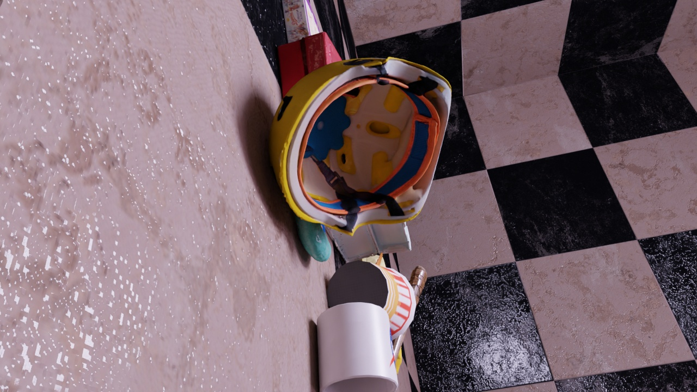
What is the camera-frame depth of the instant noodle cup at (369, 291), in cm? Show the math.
Opposite edges: (332, 276), (414, 317)
Real span across the view ≈ 14.2 cm
Span in pixels = √((414 − 332)² + (317 − 276)²) = 92 px
Focal length ≈ 500 px
Depth = focal length × real span / span in pixels = 500 × 14.2 / 92 = 77.2 cm
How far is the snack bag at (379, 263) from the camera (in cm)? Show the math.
Opposite edges: (364, 257), (399, 372)
Real span across the view ≈ 25.8 cm
Span in pixels = √((399 − 364)² + (372 − 257)²) = 120 px
Depth = focal length × real span / span in pixels = 500 × 25.8 / 120 = 107.5 cm
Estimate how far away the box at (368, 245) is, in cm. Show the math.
Opposite edges: (335, 245), (410, 238)
Real span across the view ≈ 13.4 cm
Span in pixels = √((410 − 335)² + (245 − 238)²) = 75 px
Depth = focal length × real span / span in pixels = 500 × 13.4 / 75 = 89.3 cm
